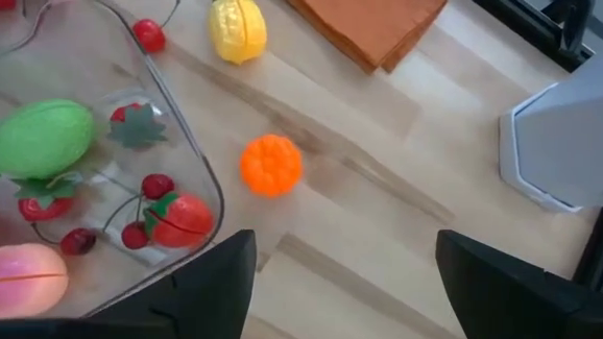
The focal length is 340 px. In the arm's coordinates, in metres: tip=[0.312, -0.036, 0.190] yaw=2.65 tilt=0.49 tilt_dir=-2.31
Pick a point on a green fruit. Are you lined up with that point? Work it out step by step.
Green fruit: pixel (43, 137)
Going straight down, the gripper lands at: (308, 233)
Offset right in the picture ≈ -0.193 m
Offset up in the picture ≈ 0.068 m
Picture right, in the arm's axes = (cos(yaw), sin(yaw)) = (cos(2.65), sin(2.65)) = (-0.882, 0.472)
Picture up, in the arm's axes = (-sin(yaw), cos(yaw)) = (-0.472, -0.882)
Move = offset right * picture right + offset up * picture up = -0.193 * (-0.882, 0.472) + 0.068 * (-0.472, -0.882) = (0.138, -0.151) m
Target = tip + move = (0.312, -0.036) + (0.138, -0.151) = (0.450, -0.187) m
Distance to move = sqrt(0.138^2 + (-0.151)^2) = 0.205 m
Lined up (within 0.02 m)? 0.205 >= 0.02, so no
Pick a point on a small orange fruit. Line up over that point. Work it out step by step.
Small orange fruit: pixel (271, 165)
Going straight down, the gripper lands at: (308, 233)
Offset right in the picture ≈ -0.033 m
Offset up in the picture ≈ 0.056 m
Picture right, in the arm's axes = (cos(yaw), sin(yaw)) = (cos(2.65), sin(2.65)) = (-0.882, 0.472)
Picture up, in the arm's axes = (-sin(yaw), cos(yaw)) = (-0.472, -0.882)
Move = offset right * picture right + offset up * picture up = -0.033 * (-0.882, 0.472) + 0.056 * (-0.472, -0.882) = (0.003, -0.065) m
Target = tip + move = (0.312, -0.036) + (0.003, -0.065) = (0.315, -0.101) m
Distance to move = sqrt(0.003^2 + (-0.065)^2) = 0.065 m
Lined up already (within 0.02 m)? 0.065 >= 0.02, so no
